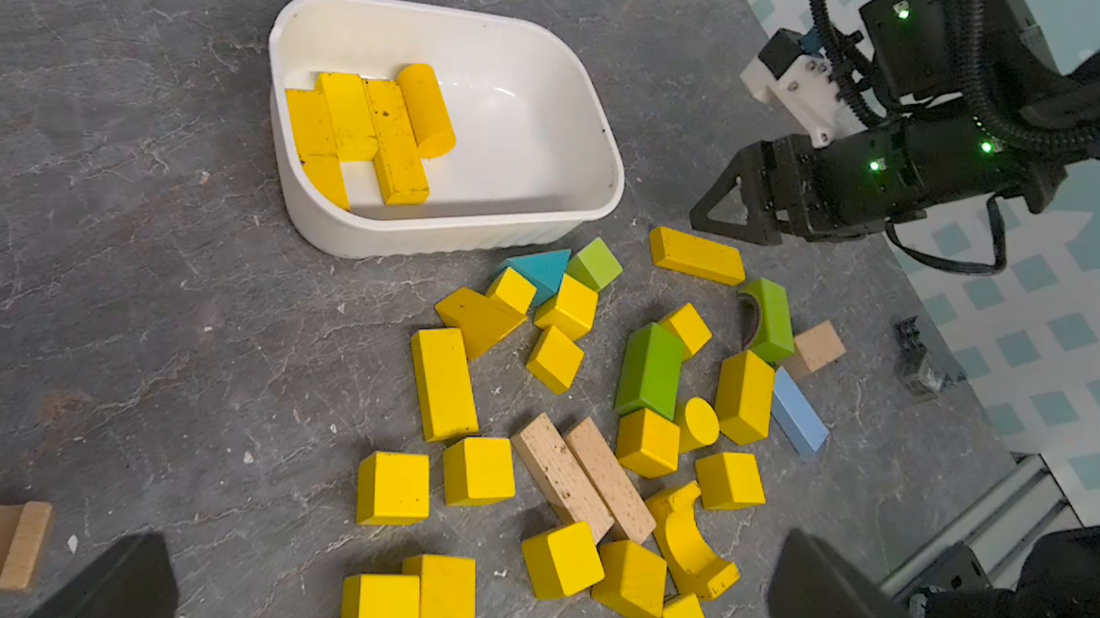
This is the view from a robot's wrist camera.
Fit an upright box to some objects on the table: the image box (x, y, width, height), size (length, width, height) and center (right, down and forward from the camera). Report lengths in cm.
- green block: [615, 323, 71, 97]; [6.0, 3.8, 2.9]; [6.6, 3.9, 47.4] cm

